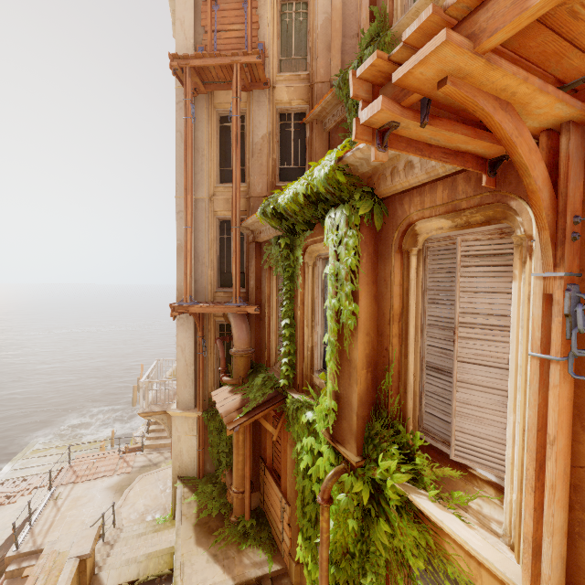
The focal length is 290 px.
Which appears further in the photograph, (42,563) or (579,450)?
(42,563)

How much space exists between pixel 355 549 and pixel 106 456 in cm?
1618

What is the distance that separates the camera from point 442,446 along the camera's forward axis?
376cm

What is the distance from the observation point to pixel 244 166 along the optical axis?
1084 centimetres

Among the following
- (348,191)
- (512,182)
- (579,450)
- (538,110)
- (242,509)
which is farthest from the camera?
(242,509)

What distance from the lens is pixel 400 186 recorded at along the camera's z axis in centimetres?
387

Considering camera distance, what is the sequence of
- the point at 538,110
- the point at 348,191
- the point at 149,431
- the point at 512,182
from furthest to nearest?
1. the point at 149,431
2. the point at 348,191
3. the point at 512,182
4. the point at 538,110

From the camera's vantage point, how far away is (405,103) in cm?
202

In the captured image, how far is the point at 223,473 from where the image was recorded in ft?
32.8

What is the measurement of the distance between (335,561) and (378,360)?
11.0 ft

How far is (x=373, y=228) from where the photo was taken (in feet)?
14.4

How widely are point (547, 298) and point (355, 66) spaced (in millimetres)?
7898

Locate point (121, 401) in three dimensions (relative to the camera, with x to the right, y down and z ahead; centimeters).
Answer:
(-2338, 1490, 3991)

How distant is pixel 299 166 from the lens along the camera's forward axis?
34.9 ft

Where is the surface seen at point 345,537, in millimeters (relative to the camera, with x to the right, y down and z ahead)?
(855, 3923, 4676)

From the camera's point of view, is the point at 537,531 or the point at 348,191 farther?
the point at 348,191

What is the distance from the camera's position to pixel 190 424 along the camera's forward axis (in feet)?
34.9

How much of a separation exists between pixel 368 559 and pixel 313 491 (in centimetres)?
149

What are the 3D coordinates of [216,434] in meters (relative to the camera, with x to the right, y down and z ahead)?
(-2.74, 5.09, 10.48)

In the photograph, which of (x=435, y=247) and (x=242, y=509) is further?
(x=242, y=509)

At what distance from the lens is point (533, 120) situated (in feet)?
7.14

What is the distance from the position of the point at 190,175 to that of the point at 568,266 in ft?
30.3

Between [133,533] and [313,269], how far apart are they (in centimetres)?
1099
